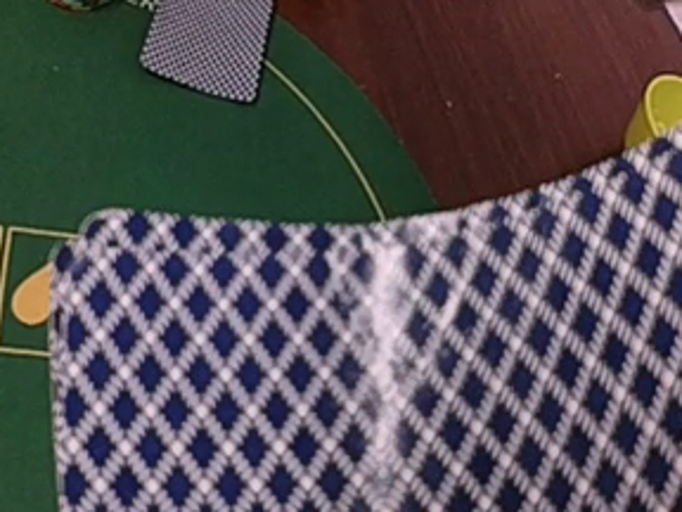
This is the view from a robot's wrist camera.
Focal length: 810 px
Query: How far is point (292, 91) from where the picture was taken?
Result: 41.7 cm
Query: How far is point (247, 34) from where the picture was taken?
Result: 41.9 cm
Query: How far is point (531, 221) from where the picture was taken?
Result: 7.0 cm
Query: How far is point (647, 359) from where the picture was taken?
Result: 6.0 cm
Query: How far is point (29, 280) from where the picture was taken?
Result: 30.7 cm
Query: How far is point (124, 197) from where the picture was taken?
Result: 34.4 cm
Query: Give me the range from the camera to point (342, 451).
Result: 6.4 cm
